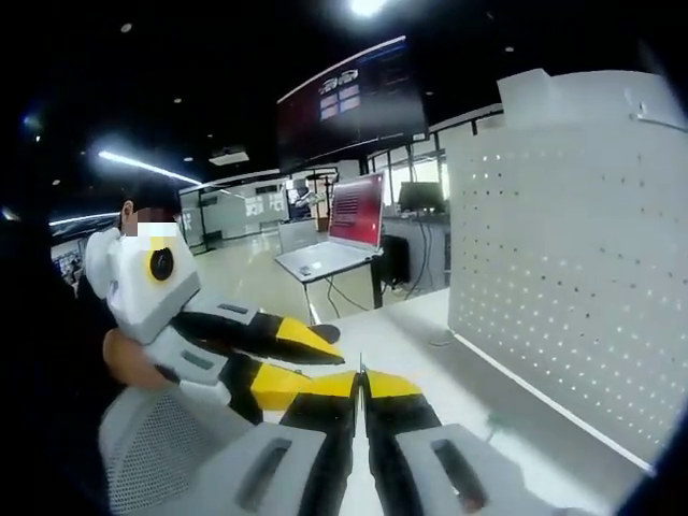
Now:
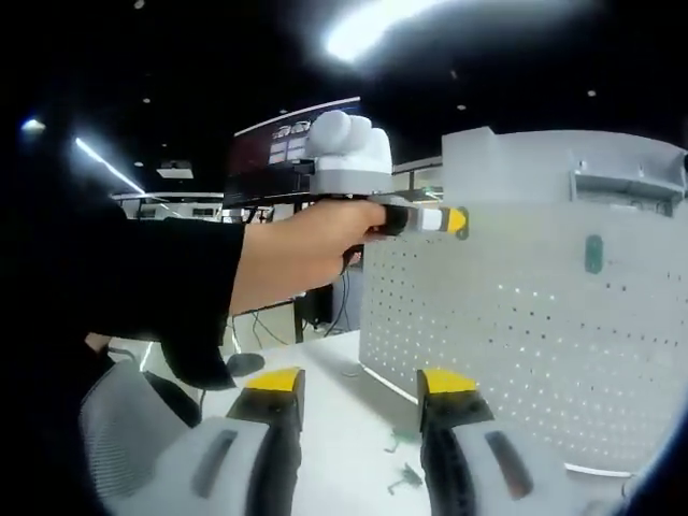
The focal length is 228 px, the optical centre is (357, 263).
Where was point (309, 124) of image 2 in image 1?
[356, 71]
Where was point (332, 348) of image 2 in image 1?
[416, 313]
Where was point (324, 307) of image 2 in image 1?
[400, 266]
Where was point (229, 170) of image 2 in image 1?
[279, 139]
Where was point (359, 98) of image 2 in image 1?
[405, 37]
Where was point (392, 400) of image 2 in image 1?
[487, 375]
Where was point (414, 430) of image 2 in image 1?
[513, 417]
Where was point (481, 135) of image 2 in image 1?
[536, 78]
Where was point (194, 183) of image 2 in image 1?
[251, 164]
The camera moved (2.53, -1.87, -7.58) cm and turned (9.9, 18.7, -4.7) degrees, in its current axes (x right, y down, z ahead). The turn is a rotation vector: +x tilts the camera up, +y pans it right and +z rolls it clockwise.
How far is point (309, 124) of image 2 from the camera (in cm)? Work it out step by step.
Match in image 1: (356, 71)
Lens distortion: too large to triangulate
Depth by eye ≈ 65.3 cm
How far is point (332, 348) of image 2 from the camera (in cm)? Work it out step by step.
Match in image 1: (416, 313)
Lens distortion: small
With the camera's turn undone = (416, 313) rotated by (-9.9, -18.7, 4.7) degrees = (335, 356)
Parallax in y = 356 - 348 = 8 px, too small to triangulate
Depth by eye ≈ 60.1 cm
